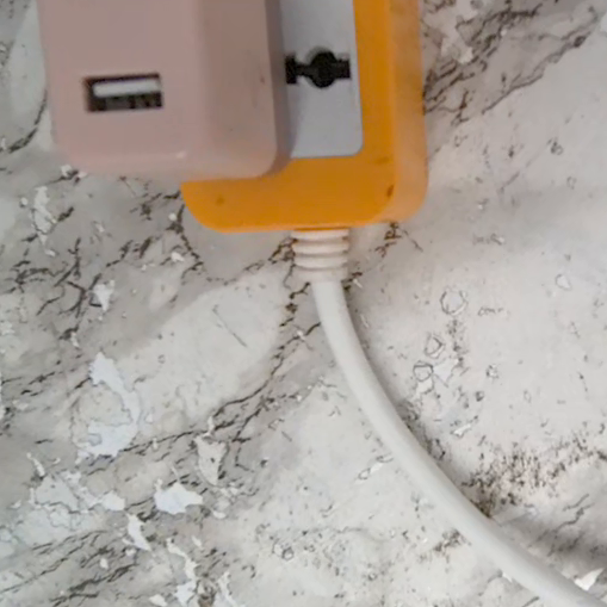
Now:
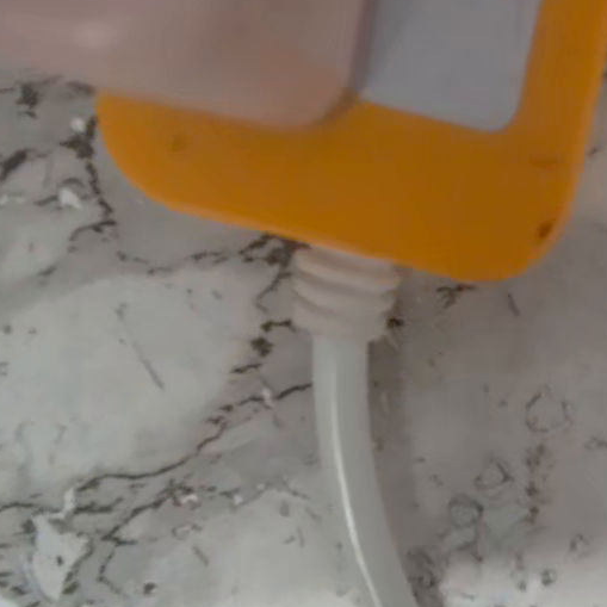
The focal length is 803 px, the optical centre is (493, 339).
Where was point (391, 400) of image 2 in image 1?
[366, 317]
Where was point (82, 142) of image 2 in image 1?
[177, 225]
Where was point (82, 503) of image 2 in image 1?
[218, 423]
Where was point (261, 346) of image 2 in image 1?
[291, 307]
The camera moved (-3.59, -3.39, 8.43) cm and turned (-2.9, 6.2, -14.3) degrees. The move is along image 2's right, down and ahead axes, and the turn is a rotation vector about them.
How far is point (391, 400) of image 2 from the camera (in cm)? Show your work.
Same point in image 1: (366, 317)
Lens distortion: small
Corrected for the turn = (366, 317) rotated by (2.9, -6.2, 14.3) degrees = (290, 233)
Disparity in y = 233 - 400 = -167 px
Pixels from centre = 233 - 339 = -106 px
Depth = (focal length * move down - pixels from centre * move ahead) / disparity = (803 * (-3.39) - (-106) * 8.43) / (-167) = (-2722.17 - (-893.58)) / (-167) = -1828.59 / (-167) = 10.9 cm
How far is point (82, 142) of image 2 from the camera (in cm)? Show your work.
Same point in image 1: (177, 225)
Lens distortion: small, but non-square pixels can throw off triangulation
Depth by eye: about 11.0 cm
